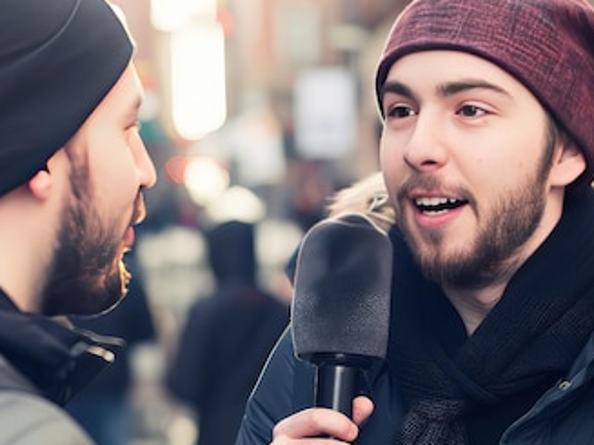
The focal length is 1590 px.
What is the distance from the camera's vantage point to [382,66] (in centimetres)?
310

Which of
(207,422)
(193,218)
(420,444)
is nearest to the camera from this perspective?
(420,444)

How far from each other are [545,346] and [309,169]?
9918 mm

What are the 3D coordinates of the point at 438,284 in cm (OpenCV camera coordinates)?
(27, 12, 305)

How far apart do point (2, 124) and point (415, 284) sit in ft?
3.90

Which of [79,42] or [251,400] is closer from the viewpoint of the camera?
[79,42]

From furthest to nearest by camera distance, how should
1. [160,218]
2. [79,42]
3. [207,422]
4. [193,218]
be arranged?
[193,218]
[160,218]
[207,422]
[79,42]

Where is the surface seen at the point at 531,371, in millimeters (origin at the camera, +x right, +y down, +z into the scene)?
(423, 269, 2876)

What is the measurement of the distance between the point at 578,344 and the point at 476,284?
221mm

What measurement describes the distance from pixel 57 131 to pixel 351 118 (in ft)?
97.7

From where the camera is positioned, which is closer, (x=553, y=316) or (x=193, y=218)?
(x=553, y=316)

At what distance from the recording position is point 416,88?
117 inches

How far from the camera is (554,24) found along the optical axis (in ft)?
9.86

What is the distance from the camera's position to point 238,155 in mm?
50244

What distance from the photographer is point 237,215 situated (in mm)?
9135

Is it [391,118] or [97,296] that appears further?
[391,118]

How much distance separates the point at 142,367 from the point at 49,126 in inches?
600

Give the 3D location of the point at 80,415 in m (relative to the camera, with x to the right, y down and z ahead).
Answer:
(-1.07, 0.95, 7.80)

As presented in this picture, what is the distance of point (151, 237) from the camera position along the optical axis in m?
18.5

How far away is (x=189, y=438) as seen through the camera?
14501 mm

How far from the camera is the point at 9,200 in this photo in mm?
2207

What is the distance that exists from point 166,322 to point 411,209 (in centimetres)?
1344

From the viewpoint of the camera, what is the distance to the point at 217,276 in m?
7.88
